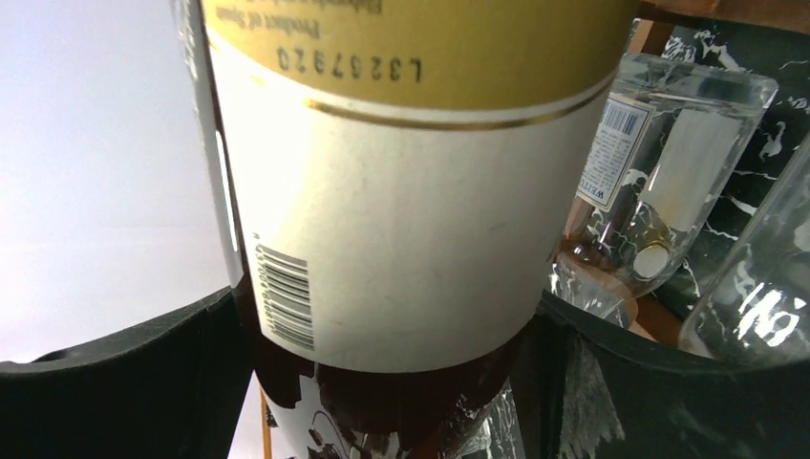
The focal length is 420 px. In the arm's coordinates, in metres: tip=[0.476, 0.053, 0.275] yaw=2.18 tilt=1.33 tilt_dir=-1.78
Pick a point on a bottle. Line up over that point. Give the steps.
Bottle: at (400, 120)
Where the gripper would land: (808, 248)
Gap right in the picture ≈ 0.093 m, after correcting for the viewing angle (in raw pixels, the point is left of the landing spot)
Gap up in the picture ≈ 0.040 m
Picture right, in the arm's axes = (cos(yaw), sin(yaw)) = (cos(2.18), sin(2.18)) = (-0.572, 0.820)
Picture up, in the arm's axes = (-sin(yaw), cos(yaw)) = (-0.820, -0.572)
Move = gap right · picture right + gap up · picture up = 0.093 · (-0.572, 0.820) + 0.040 · (-0.820, -0.572) = (-0.086, 0.053) m
New position = tip + move = (0.476, 0.053) + (-0.086, 0.053) = (0.390, 0.106) m
Length of the move = √((-0.086)² + 0.053²) = 0.101 m
Lined up before moving (within 0.02 m)? 0.101 ≥ 0.02, so no
